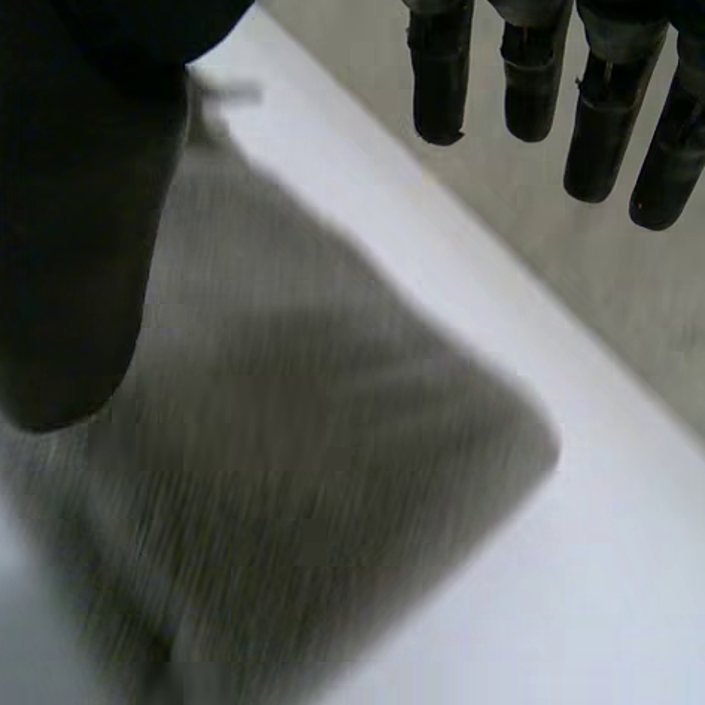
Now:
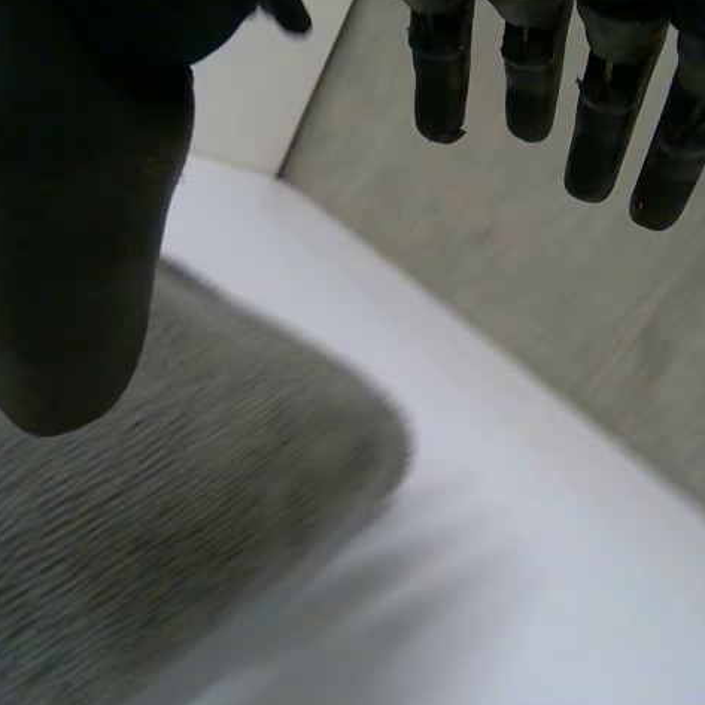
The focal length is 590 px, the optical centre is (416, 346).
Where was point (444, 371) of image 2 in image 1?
[387, 192]
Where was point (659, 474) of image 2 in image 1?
[572, 313]
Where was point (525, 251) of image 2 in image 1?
[480, 89]
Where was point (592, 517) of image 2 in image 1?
[504, 331]
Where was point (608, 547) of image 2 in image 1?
[514, 355]
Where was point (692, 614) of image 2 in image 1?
[576, 415]
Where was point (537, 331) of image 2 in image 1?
[481, 171]
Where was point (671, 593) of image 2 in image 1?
[561, 397]
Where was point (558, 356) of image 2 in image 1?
[497, 197]
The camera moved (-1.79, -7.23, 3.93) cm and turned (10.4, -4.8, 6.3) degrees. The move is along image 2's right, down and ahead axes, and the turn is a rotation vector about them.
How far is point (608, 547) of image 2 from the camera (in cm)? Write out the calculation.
In image 1: (514, 355)
Lens distortion: small
Corrected for the turn = (514, 355) rotated by (-10.4, 4.8, -6.3) degrees = (574, 450)
Parallax in y = 450 - 547 = -97 px
Pixels from centre = 450 - 346 = 104 px
Depth = (focal length × move down - pixels from centre × move ahead) / parallax = (590 × (-7.23) - 104 × 3.93) / (-97) = (-4265.7 - 408.72) / (-97) = -4674.42 / (-97) = 48.2 cm
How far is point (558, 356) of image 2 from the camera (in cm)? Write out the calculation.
In image 1: (497, 197)
Lens distortion: small
Corrected for the turn = (497, 197) rotated by (-10.4, 4.8, -6.3) degrees = (534, 295)
Parallax in y = 295 - 356 = -61 px
Pixels from centre = 295 - 346 = -51 px
Depth = (focal length × move down - pixels from centre × move ahead) / parallax = (590 × (-7.23) - (-51) × 3.93) / (-61) = (-4265.7 - (-200.43)) / (-61) = -4065.27 / (-61) = 66.6 cm
